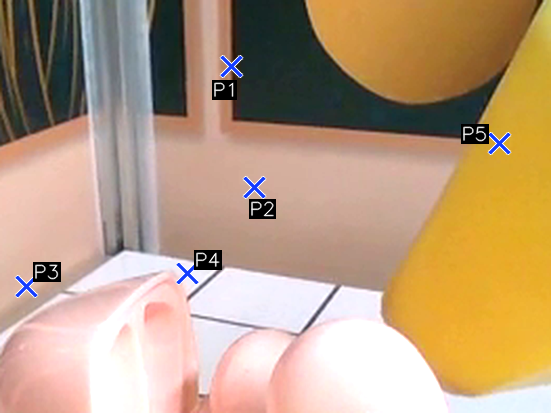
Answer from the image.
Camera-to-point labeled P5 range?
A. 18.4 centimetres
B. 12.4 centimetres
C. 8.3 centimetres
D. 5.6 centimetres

C.

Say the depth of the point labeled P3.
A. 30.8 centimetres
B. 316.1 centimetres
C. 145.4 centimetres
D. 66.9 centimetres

D.

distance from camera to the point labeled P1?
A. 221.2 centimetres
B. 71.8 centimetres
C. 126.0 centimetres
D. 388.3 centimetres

B.

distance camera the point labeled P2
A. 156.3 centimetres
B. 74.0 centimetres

B.

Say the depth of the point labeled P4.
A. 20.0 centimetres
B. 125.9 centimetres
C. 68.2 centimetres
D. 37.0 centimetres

C.

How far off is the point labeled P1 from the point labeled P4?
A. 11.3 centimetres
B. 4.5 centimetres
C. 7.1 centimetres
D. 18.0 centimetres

D.

